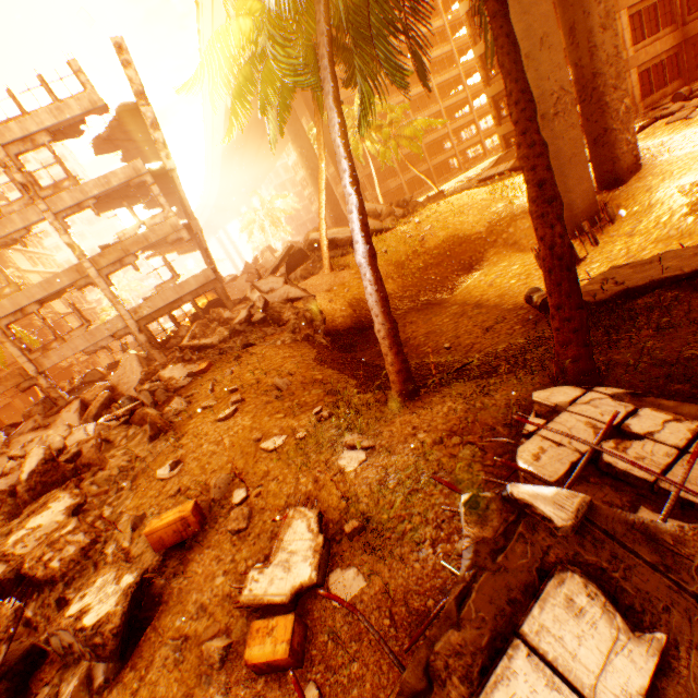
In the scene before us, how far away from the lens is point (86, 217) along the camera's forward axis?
7312cm

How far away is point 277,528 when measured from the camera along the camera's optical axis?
187 inches

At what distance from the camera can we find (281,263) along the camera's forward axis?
2055 cm

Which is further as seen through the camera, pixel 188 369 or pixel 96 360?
pixel 96 360

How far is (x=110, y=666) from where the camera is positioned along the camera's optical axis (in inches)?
161

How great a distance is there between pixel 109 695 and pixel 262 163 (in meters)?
63.6

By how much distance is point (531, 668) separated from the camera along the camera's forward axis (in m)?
1.80

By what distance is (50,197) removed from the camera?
54.4 feet

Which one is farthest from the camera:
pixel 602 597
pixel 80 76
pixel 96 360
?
pixel 96 360

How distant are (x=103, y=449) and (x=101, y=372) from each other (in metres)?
16.5

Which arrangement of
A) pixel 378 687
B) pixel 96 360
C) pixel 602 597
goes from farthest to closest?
1. pixel 96 360
2. pixel 378 687
3. pixel 602 597

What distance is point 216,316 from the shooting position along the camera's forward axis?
15.5 metres

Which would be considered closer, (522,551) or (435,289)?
(522,551)

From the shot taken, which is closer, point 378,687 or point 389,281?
point 378,687

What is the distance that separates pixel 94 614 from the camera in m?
4.29

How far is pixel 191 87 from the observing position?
1005 cm

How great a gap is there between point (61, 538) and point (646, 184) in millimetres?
20493

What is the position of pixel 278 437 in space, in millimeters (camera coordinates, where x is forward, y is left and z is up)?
(6691, 1349, -1704)

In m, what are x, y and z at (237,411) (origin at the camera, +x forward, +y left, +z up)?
(8.39, 2.69, -1.51)

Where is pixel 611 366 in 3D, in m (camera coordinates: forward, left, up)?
(5.37, -4.03, -0.28)

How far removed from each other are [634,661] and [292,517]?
11.7 feet

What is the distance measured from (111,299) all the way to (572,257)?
2037 centimetres

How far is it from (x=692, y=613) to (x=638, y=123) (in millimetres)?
26837
